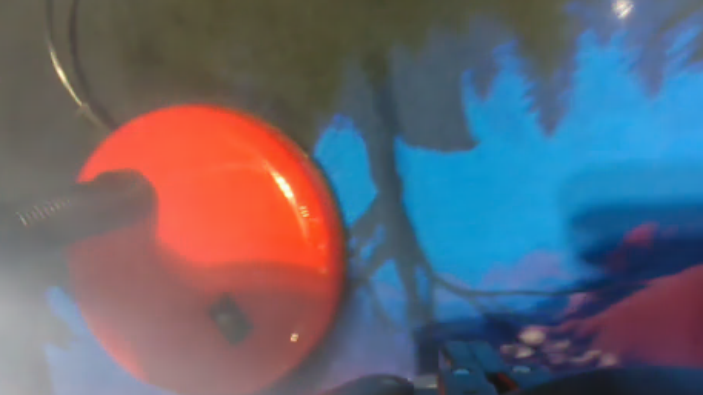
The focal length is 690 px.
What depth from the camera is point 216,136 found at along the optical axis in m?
0.305

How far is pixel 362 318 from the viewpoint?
319mm

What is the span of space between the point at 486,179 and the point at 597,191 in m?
0.044

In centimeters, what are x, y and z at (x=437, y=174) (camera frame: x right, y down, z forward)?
(3.7, -1.0, 29.7)

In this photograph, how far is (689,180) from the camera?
26.6 centimetres

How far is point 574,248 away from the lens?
0.929 ft

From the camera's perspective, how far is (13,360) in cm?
39.1

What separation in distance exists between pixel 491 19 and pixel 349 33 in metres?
0.060

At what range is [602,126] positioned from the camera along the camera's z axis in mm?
273

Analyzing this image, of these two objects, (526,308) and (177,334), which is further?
(177,334)

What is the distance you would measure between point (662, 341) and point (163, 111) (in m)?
0.232

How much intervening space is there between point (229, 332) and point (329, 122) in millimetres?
106

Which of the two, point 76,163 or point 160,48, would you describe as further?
point 76,163

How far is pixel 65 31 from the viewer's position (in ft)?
1.140

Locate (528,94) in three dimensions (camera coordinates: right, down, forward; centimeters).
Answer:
(7.1, -4.1, 28.0)

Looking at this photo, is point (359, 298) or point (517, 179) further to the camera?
point (359, 298)

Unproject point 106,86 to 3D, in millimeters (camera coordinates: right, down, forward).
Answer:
(-121, -55, 344)

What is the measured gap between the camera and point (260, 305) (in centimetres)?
31.0

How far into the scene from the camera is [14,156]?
368 millimetres

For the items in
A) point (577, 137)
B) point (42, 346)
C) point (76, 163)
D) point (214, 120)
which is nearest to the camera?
point (577, 137)

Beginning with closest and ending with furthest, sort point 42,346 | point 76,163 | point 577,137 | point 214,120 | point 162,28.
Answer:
point 577,137, point 214,120, point 162,28, point 76,163, point 42,346

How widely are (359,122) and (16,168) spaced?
19.3 centimetres

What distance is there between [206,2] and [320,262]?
13.0 cm
